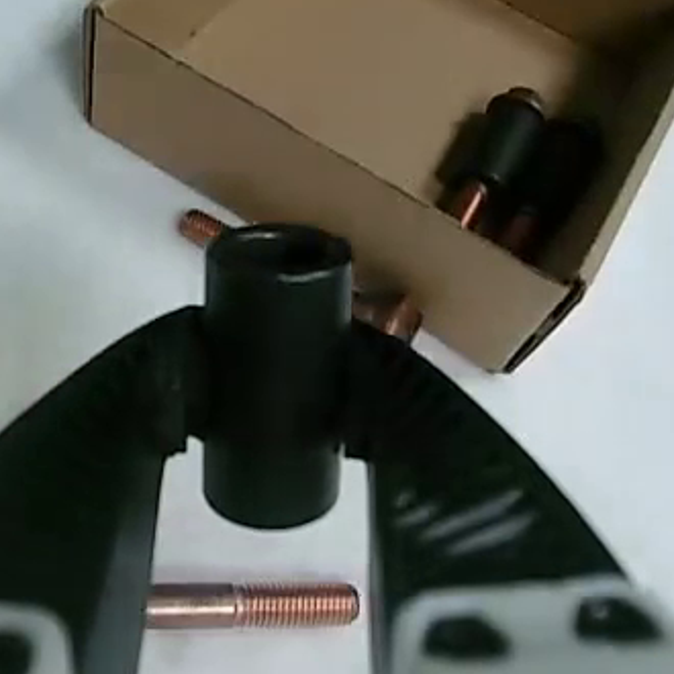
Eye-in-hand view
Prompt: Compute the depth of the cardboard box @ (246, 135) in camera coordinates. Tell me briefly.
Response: 25.5 cm from the camera.

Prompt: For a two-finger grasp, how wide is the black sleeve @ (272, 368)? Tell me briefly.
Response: About 1.7 cm, judging by the image.

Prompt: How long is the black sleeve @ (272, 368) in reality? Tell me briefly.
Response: Somewhere around 4.1 cm.

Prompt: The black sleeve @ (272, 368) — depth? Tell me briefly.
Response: 11.3 cm, roughly.

